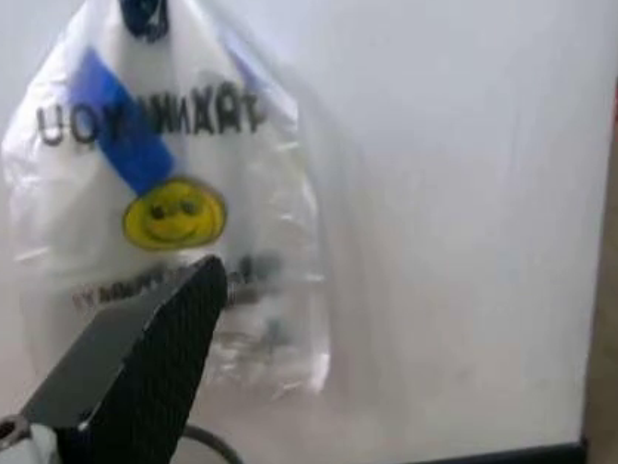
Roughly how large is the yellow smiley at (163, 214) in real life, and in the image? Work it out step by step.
Physical size ≈ 10.2 cm
Edge pixels: (126, 214), (225, 214)
Size in pixels = 225 − 126 = 99 px
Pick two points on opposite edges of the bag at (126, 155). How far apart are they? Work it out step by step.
Physical size ≈ 28.7 cm
Edge pixels: (4, 168), (298, 139)
Size in pixels = √((298 − 4)² + (168 − 139)²) = 295 px
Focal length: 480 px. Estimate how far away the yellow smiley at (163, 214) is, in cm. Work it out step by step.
Depth = focal length × physical size / size in pixels = 480 × 10.2 / 99 = 49.5 cm
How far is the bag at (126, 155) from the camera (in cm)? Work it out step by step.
Depth = focal length × physical size / size in pixels = 480 × 28.7 / 295 = 46.7 cm
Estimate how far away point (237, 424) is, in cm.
63.0
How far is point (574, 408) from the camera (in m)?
0.67
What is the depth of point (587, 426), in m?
0.79
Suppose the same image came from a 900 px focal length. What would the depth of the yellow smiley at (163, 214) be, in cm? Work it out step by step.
Depth = focal length × physical size / size in pixels = 900 × 10.2 / 99 = 92.7 cm
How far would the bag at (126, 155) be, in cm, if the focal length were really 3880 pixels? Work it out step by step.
Depth = focal length × physical size / size in pixels = 3880 × 28.7 / 295 = 377.5 cm
